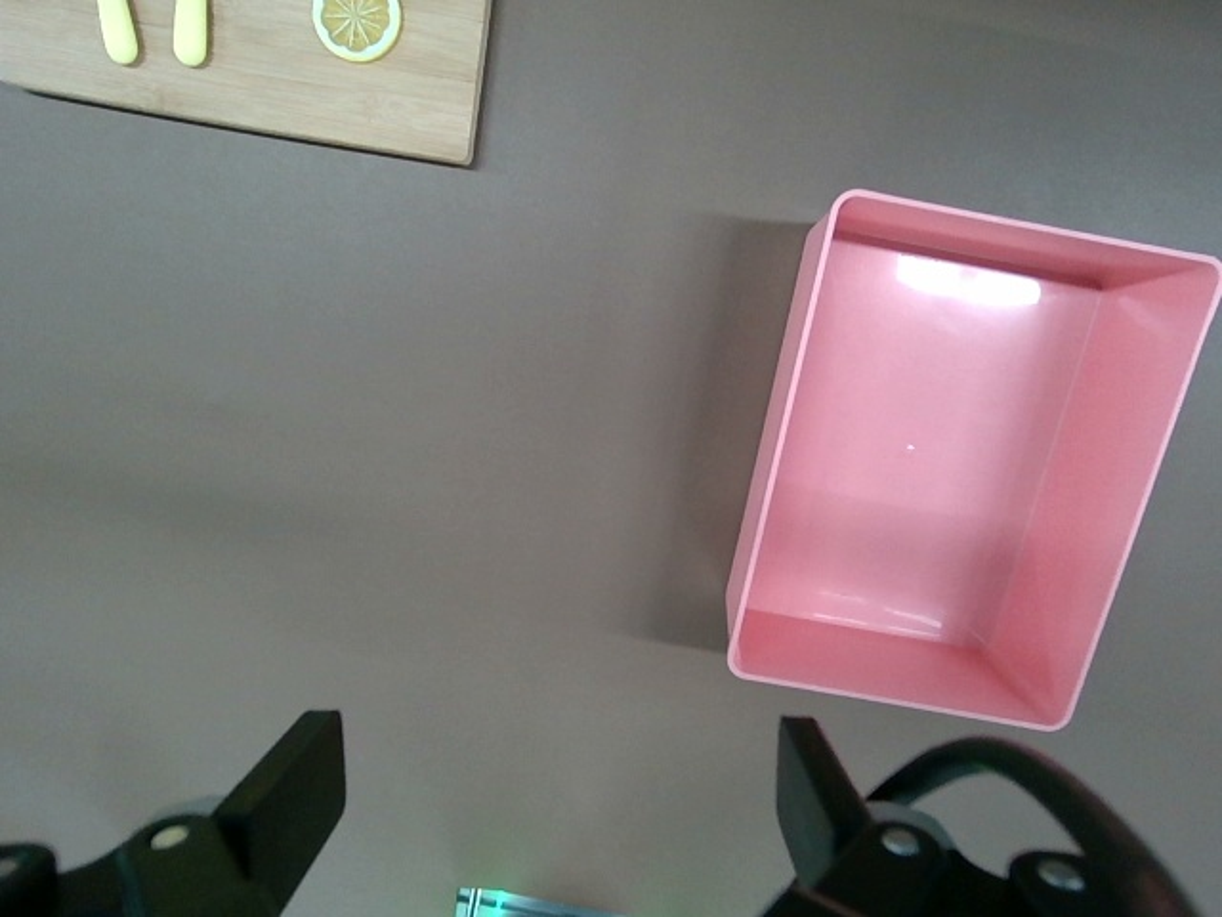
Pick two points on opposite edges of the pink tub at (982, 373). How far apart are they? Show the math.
Physical span: about 31.9 cm
Edge pixels: (915, 705), (1021, 224)
Span in the image = sqrt((1021 - 915)^2 + (705 - 224)^2) = 493 px
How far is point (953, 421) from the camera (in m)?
0.555
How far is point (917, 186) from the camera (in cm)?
52.1
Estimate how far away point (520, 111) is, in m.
0.517
